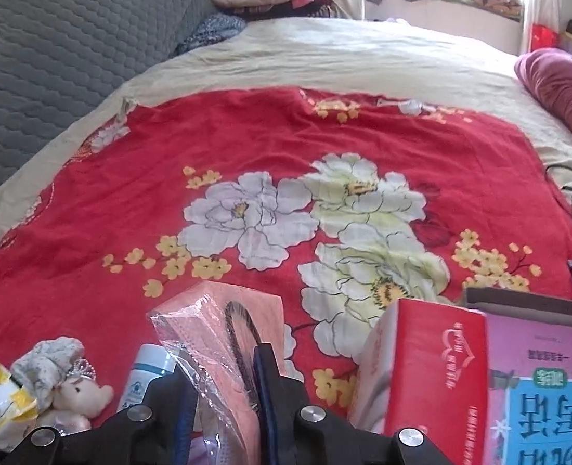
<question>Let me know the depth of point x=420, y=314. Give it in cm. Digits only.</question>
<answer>17.1</answer>
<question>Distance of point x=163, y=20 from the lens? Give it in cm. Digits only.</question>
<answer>105.4</answer>
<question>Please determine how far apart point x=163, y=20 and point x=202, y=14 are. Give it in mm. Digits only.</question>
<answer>381</answer>
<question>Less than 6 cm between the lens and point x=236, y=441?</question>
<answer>no</answer>
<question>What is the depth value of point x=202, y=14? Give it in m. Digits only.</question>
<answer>1.340</answer>
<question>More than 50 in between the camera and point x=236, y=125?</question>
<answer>no</answer>
